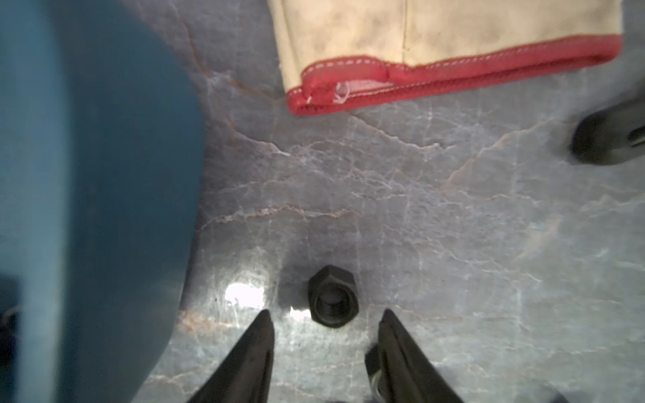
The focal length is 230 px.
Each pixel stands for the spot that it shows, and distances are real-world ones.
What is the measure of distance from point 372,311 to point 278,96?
0.319 feet

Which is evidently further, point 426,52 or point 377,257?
point 377,257

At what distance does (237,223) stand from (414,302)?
87 millimetres

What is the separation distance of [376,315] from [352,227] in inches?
1.65

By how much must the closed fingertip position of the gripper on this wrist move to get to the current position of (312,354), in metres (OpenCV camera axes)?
(-0.005, 0.019, 0.013)

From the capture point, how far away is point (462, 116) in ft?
0.31

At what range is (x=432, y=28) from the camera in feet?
0.25

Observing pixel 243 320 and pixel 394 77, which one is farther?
pixel 243 320

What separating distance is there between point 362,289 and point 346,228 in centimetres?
2.8

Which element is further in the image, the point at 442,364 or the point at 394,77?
the point at 442,364

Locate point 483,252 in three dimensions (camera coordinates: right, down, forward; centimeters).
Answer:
(7.3, 2.3, 10.2)

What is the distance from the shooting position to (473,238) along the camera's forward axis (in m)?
0.10

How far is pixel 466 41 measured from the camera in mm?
78

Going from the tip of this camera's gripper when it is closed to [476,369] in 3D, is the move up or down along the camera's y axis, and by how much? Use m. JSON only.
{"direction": "down", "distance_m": 0.029}

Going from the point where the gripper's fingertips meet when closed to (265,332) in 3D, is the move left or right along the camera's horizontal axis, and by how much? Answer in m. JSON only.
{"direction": "left", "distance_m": 0.021}

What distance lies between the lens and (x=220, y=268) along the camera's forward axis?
0.328 ft

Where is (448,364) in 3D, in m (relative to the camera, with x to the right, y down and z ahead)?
(0.062, 0.076, 0.111)

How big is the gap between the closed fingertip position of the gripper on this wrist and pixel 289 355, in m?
0.03

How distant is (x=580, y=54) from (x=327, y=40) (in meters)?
0.09

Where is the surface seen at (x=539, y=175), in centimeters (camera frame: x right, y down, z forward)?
(9.4, -0.9, 9.8)

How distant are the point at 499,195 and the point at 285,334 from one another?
0.11 metres

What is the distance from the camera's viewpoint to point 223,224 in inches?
3.83

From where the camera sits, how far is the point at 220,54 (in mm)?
87

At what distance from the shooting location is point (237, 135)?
92 mm

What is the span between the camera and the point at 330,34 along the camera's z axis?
0.07 m
